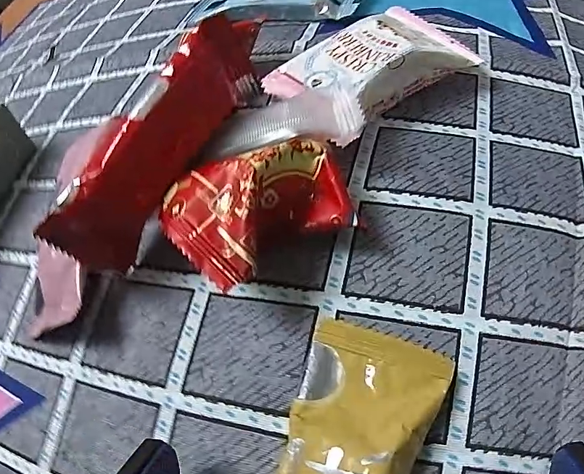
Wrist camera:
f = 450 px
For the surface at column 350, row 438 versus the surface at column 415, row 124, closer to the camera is the surface at column 350, row 438.
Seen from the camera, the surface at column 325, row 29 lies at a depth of 21 cm.
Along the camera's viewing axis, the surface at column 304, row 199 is 13 cm out.
